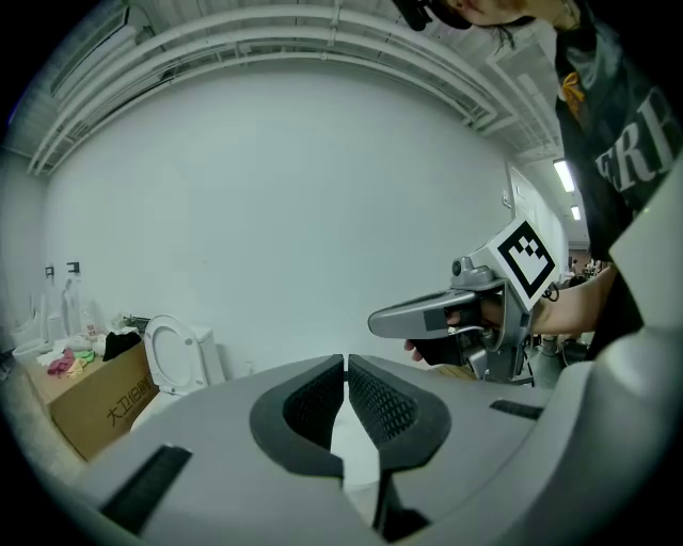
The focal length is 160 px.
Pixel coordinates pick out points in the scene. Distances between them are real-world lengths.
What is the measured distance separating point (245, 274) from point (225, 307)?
0.24 meters

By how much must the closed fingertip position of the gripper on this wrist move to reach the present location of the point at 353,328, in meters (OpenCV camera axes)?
(0.046, 0.297, 0.900)

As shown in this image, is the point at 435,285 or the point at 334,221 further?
the point at 435,285

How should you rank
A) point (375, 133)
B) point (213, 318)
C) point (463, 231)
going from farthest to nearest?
point (463, 231) > point (375, 133) > point (213, 318)

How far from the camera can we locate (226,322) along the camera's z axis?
2.717ft

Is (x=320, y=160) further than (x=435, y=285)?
No

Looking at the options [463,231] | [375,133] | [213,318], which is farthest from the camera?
[463,231]

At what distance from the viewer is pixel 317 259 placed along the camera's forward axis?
92.0cm

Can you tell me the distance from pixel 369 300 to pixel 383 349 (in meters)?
0.39

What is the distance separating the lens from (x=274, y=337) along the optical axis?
0.90m

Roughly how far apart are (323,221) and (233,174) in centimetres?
63.5

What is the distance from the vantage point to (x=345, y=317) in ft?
3.25

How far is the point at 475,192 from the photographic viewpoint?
119.8 centimetres

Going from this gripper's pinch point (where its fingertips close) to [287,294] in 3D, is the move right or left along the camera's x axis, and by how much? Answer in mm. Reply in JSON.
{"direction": "left", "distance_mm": 342}

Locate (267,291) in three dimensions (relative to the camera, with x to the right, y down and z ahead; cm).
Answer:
(-44.9, 9.7, 87.3)

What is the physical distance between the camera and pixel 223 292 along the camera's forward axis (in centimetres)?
81.2

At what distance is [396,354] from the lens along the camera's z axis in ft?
3.64

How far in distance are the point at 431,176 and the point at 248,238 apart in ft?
4.50

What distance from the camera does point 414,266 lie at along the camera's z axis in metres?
1.07

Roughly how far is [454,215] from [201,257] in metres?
1.83

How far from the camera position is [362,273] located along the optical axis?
98.9 cm

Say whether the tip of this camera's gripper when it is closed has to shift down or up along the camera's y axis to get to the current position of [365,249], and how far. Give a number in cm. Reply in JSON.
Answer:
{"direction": "up", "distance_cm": 21.3}

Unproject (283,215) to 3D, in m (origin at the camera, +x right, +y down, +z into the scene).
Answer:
(-0.353, -0.336, 0.854)

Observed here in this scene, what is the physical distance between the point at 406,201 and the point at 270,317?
1.16 m

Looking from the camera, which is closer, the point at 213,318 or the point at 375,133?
the point at 213,318

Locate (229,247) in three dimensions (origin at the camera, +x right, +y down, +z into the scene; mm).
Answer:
(-658, -154, 800)

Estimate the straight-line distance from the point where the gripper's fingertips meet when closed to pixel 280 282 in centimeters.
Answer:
86.3
